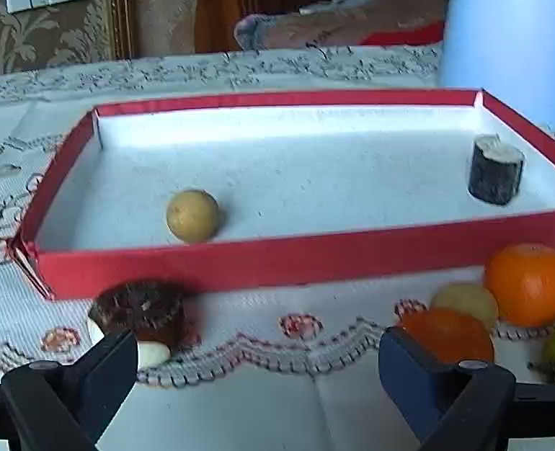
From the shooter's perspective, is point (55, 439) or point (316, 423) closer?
point (55, 439)

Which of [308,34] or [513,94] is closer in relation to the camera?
[513,94]

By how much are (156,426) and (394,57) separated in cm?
58.4

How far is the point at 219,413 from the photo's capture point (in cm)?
19.4

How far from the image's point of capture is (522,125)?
36.9cm

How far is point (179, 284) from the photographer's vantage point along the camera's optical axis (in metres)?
0.244

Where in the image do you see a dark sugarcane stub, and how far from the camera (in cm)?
(496, 168), 31.3 cm

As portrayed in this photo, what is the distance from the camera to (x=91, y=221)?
307 millimetres

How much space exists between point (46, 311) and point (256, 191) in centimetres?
15.3

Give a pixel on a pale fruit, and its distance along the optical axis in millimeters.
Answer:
[467, 302], 214 millimeters

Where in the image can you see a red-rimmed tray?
[323, 259]

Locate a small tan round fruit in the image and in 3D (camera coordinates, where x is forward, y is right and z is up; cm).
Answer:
[193, 215], at (27.6, -4.3, 0.5)

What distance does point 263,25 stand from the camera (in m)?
1.194

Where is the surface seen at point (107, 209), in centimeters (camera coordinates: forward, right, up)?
(31.8, -10.4, 1.0)

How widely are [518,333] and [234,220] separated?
16.8 cm

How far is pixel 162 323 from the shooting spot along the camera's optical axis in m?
0.206

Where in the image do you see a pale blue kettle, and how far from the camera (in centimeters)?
(532, 3), 40.7 centimeters

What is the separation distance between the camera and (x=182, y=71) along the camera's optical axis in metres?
0.598

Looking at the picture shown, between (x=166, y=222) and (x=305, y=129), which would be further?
(x=305, y=129)

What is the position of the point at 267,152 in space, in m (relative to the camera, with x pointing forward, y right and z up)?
(0.388, -0.007, 0.053)

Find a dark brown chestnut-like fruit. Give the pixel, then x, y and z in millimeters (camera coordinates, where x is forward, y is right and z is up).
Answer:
(143, 313), at (209, -53, -35)

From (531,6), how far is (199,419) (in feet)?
1.393

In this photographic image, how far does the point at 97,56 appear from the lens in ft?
3.421
